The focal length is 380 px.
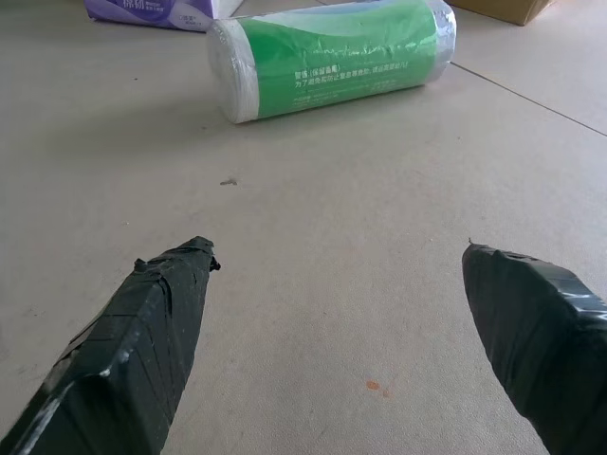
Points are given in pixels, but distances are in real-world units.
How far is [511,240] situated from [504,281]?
0.313ft

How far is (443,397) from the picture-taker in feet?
0.390

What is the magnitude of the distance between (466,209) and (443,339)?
0.234 ft

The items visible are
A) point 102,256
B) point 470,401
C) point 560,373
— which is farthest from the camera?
point 102,256

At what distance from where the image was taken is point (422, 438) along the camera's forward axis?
111 mm

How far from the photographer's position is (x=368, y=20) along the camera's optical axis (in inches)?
8.48

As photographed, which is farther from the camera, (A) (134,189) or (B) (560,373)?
(A) (134,189)

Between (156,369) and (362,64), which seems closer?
(156,369)

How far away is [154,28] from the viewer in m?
0.307

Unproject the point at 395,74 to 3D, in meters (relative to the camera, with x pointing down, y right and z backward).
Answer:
(-0.094, 0.058, -0.225)

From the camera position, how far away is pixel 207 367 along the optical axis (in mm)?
125

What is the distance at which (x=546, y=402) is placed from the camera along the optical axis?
0.068m

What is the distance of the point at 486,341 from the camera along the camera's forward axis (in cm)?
8.9

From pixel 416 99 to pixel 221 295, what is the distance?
0.179 m

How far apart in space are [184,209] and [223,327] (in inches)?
2.54

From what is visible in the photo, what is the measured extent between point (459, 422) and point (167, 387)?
0.090m

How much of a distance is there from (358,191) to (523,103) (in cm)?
14.2

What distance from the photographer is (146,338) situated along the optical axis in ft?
0.204

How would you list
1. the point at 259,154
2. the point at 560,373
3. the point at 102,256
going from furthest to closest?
the point at 259,154 → the point at 102,256 → the point at 560,373

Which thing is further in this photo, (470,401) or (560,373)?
(470,401)

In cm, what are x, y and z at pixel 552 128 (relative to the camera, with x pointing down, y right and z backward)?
(-6.0, 15.2, -22.1)

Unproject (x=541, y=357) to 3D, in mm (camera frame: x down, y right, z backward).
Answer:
(24, 45, -69)

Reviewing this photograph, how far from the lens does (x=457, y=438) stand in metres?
0.110
